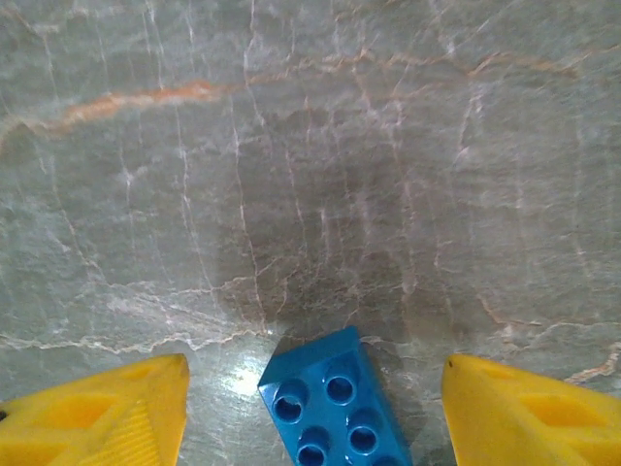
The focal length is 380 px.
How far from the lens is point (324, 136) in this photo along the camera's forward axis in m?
0.121

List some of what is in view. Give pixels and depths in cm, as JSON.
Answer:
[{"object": "tabletop", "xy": [228, 383], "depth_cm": 13.3}]

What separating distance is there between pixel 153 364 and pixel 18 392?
3.93 inches

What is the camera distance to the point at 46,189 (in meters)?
0.132

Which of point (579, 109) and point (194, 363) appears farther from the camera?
point (194, 363)

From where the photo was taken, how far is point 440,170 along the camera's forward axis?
11.9 cm

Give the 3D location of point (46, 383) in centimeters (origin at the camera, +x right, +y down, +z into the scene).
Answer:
(-10.0, 5.7, 14.0)

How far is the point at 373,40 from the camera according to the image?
0.117 metres

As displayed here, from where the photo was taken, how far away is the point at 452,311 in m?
0.123

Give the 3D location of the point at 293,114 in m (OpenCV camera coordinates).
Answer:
(-0.007, -0.037, 0.122)

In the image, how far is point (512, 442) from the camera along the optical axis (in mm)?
62

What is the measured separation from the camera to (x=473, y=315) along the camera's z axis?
0.122 metres

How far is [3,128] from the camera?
13.2cm

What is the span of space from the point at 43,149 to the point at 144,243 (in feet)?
0.158

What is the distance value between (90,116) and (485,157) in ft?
0.429

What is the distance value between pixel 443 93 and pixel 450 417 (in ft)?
0.299

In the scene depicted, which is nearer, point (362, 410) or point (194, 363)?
point (362, 410)
